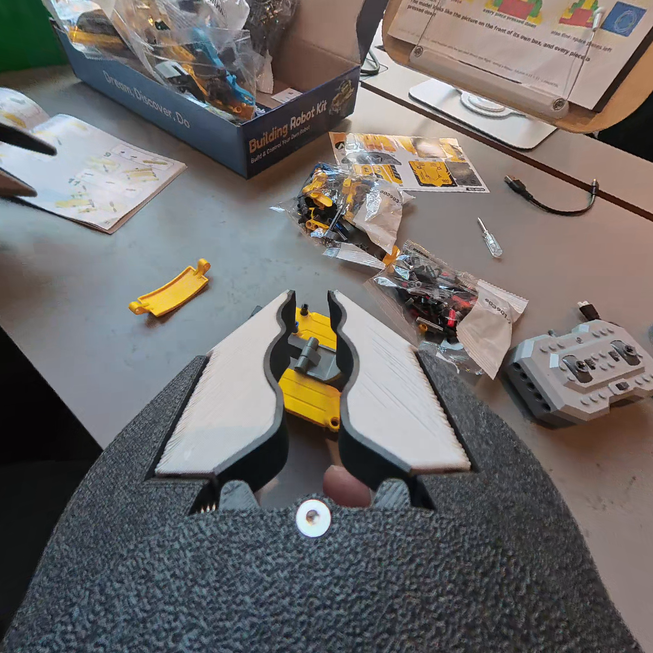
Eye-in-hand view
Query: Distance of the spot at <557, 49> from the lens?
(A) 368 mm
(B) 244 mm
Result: (A) 368 mm
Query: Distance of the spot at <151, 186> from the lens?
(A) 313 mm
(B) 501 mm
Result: (A) 313 mm
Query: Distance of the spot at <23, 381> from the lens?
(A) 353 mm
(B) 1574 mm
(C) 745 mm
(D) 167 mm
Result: (A) 353 mm
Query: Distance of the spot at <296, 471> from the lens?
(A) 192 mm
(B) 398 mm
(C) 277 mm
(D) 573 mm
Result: (A) 192 mm
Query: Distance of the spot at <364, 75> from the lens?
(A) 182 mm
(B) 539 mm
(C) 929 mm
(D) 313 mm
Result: (B) 539 mm
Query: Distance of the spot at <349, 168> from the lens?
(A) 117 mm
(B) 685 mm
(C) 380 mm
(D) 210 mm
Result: (C) 380 mm
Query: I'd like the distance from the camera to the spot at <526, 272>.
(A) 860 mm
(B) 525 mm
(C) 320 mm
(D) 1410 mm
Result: (C) 320 mm
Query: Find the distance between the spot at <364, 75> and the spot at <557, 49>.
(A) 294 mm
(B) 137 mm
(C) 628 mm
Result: (A) 294 mm
